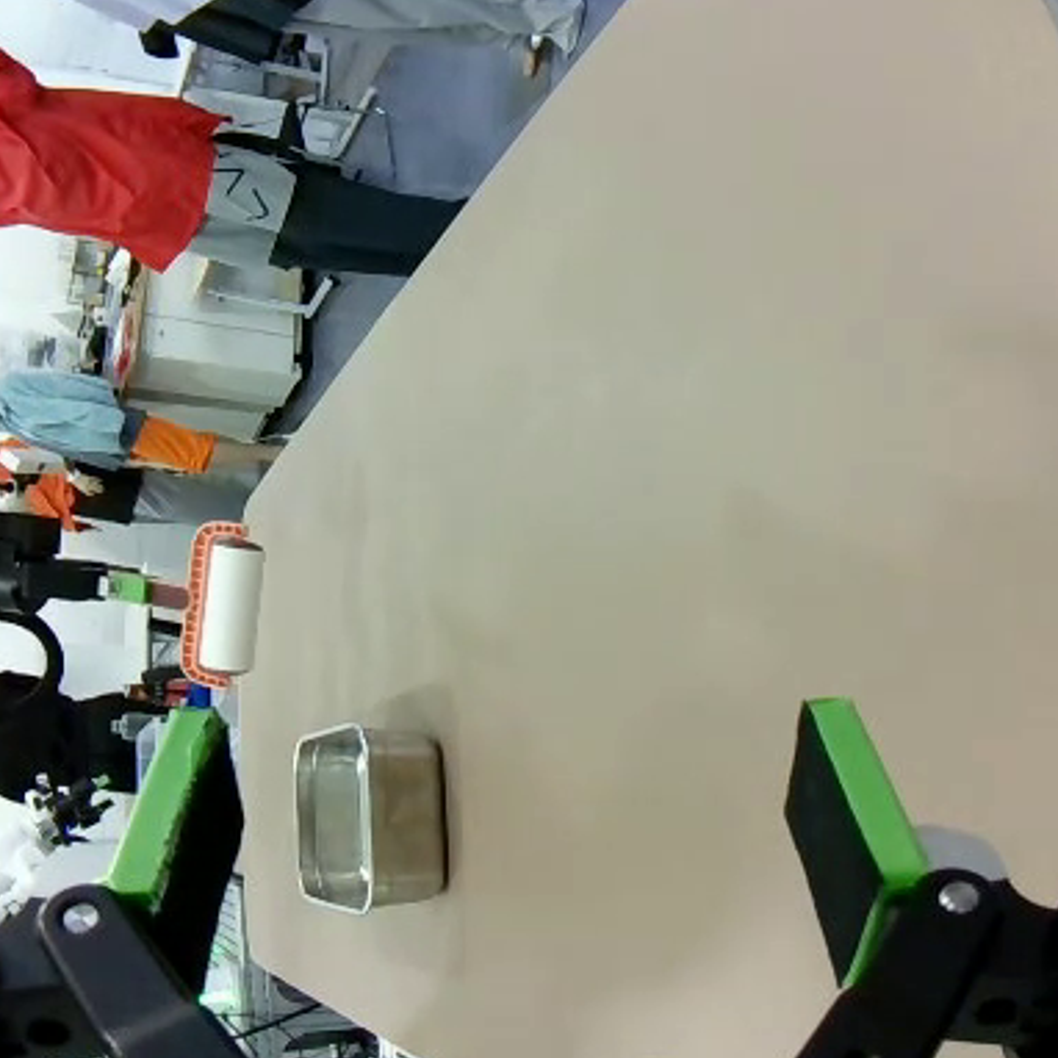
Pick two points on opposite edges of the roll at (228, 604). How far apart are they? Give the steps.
Real size ~ 10.9 cm
Opposite edges: (221, 674), (236, 539)
Size in pixels = sqrt((236 - 221)**2 + (674 - 539)**2) = 136 px
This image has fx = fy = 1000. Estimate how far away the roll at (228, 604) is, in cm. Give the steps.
Distance from the camera = focal length * real size / size in pixels = 1000 * 10.9 / 136 = 80.1 cm
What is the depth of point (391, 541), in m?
0.762
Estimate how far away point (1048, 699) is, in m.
0.259
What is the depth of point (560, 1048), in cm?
46.5
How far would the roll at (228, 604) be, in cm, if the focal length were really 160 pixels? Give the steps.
Distance from the camera = focal length * real size / size in pixels = 160 * 10.9 / 136 = 12.8 cm
